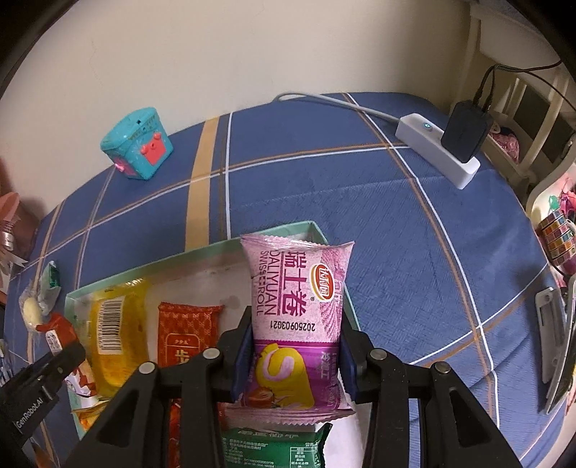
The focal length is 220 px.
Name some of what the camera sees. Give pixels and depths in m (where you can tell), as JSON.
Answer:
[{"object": "white power strip", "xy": [437, 148], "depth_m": 0.192}, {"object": "pink Swiss roll pack", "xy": [297, 310], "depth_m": 0.093}, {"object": "black charger", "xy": [466, 130]}, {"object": "green pack", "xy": [274, 446]}]

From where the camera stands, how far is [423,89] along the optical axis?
11.53 inches

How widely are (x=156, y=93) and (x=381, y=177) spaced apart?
350mm

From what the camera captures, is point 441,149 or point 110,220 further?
point 110,220

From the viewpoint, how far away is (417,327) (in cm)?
14.3

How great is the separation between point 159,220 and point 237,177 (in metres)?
0.099

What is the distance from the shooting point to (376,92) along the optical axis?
11.93 inches

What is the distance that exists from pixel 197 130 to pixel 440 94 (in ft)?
1.598

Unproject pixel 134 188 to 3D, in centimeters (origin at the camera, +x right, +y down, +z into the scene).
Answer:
(-22.3, -9.2, 24.5)

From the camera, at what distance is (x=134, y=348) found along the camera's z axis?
0.129 meters

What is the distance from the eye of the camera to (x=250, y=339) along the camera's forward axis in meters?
0.092

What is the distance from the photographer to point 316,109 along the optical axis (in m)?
0.276

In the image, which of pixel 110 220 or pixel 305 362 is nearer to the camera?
pixel 305 362

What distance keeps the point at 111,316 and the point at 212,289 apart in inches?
3.54

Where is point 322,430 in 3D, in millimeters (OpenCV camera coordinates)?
(19, 109, 103)

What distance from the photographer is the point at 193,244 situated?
0.190 m

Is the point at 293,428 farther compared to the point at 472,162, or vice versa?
the point at 472,162

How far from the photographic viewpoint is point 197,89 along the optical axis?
9.81 inches
